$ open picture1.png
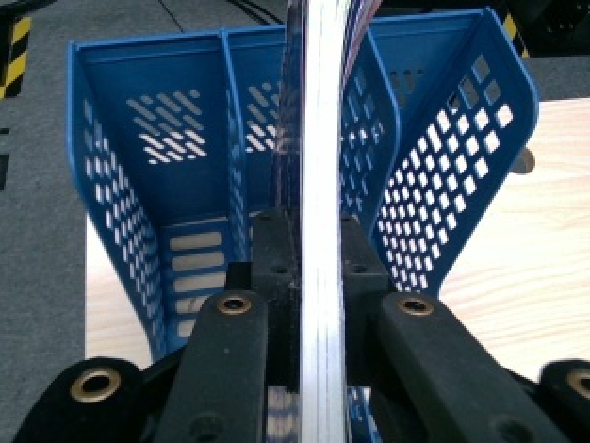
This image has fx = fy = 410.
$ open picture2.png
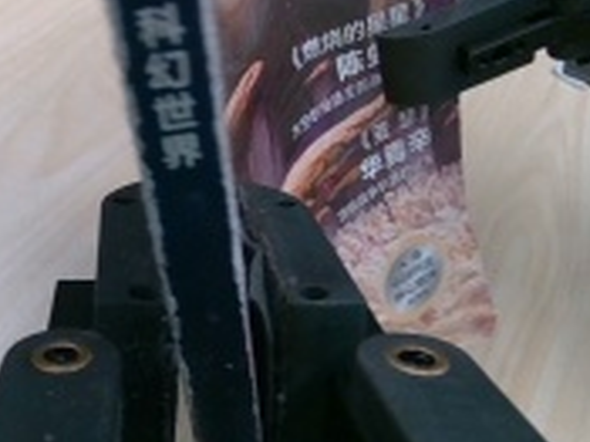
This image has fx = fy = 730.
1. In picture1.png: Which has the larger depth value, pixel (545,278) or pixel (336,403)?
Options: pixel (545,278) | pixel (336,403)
pixel (545,278)
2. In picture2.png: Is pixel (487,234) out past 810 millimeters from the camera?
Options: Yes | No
No
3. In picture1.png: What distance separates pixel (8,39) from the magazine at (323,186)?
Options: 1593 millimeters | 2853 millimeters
1593 millimeters
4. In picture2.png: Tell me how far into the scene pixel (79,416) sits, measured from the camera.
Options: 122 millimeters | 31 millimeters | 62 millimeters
62 millimeters
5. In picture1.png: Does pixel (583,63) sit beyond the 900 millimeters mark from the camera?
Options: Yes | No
Yes
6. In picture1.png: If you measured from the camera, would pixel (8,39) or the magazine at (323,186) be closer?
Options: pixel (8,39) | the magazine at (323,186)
the magazine at (323,186)
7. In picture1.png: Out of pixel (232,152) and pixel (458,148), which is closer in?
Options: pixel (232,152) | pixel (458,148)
pixel (232,152)
